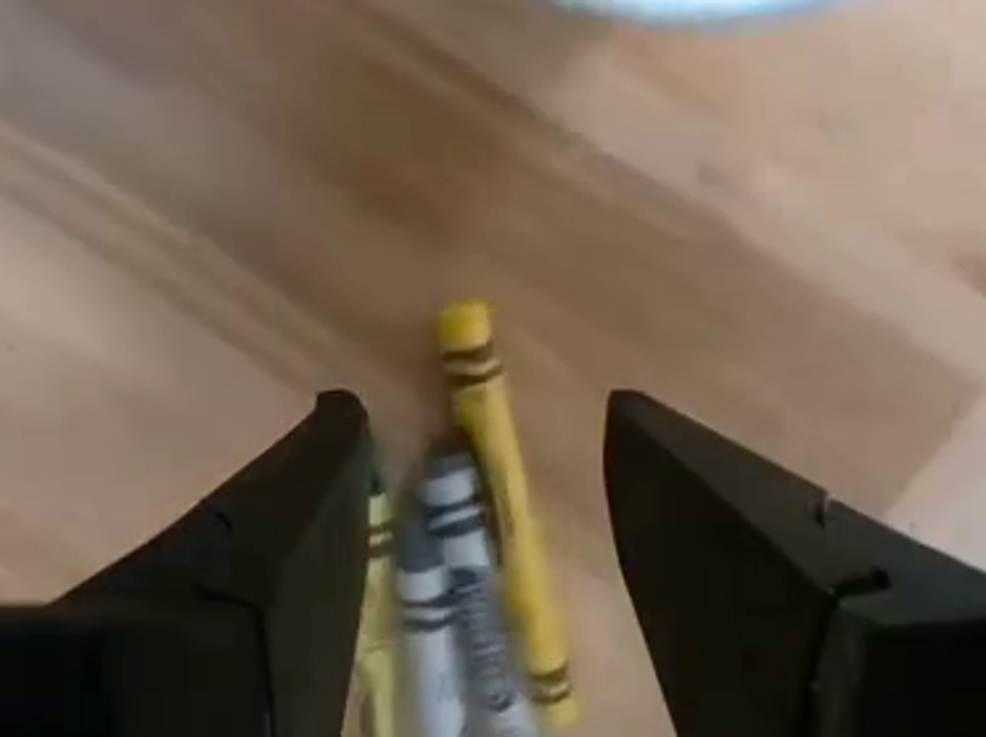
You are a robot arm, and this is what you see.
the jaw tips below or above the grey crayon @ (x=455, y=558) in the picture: Above.
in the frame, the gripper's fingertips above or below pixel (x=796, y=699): Above.
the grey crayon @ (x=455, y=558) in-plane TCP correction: 4 millimetres to the left / 44 millimetres down.
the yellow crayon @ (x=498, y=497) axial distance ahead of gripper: 32 millimetres.
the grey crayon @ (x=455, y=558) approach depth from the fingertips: 29 millimetres.
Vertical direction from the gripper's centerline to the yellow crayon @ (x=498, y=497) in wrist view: Down.
